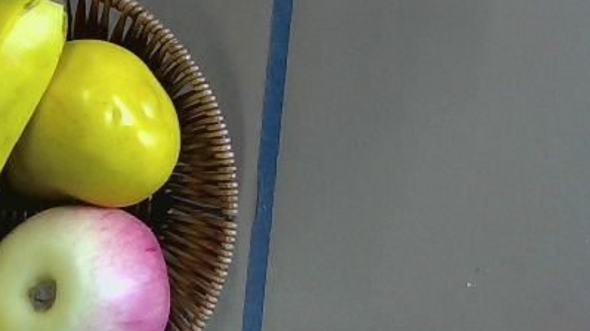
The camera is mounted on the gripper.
- Test: the round yellow fruit at (96, 121) width greater than 3 cm? (Y/N)
- Y.
